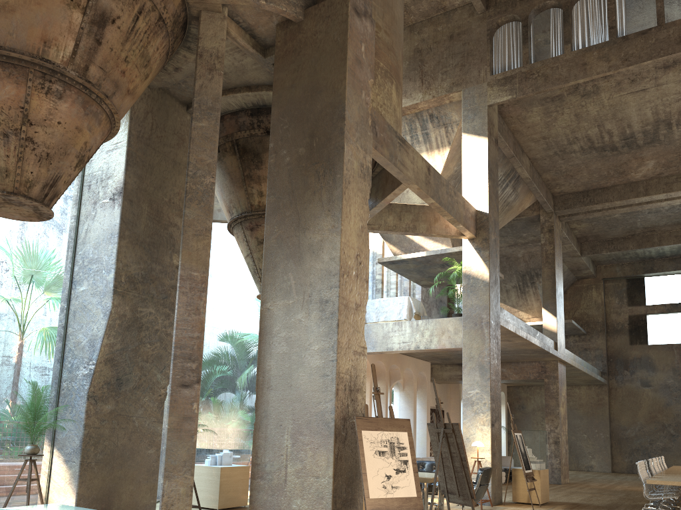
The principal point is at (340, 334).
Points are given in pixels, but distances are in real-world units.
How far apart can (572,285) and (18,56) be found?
85.4 ft

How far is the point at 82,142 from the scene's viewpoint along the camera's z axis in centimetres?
642

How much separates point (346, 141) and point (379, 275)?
11.5 metres

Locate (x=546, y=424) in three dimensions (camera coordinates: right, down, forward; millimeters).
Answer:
(6516, 2847, 18443)

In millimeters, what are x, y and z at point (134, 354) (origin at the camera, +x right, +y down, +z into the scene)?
(-2952, 292, 8382)

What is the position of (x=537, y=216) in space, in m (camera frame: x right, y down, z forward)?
(6.68, -3.98, 19.86)

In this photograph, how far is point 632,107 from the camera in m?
14.2

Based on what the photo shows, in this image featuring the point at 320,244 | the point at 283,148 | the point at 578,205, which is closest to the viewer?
the point at 320,244

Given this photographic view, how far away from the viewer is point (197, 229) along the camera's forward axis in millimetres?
6608

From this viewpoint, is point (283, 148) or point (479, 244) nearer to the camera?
point (283, 148)

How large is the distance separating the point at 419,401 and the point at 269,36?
14214mm

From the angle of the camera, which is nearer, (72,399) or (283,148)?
(283,148)

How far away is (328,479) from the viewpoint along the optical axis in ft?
19.5

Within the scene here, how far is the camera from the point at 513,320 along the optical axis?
14850mm

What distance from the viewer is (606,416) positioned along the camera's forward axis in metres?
25.9

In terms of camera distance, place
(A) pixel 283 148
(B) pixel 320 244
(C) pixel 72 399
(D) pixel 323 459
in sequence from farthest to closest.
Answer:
(C) pixel 72 399, (A) pixel 283 148, (B) pixel 320 244, (D) pixel 323 459

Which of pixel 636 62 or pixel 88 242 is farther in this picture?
pixel 636 62

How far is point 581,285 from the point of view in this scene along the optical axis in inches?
1077

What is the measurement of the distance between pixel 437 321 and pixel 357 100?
290 inches

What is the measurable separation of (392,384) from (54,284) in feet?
99.7

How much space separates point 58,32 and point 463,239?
915 centimetres

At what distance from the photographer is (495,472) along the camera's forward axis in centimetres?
1207

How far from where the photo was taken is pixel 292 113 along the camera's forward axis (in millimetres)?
7004
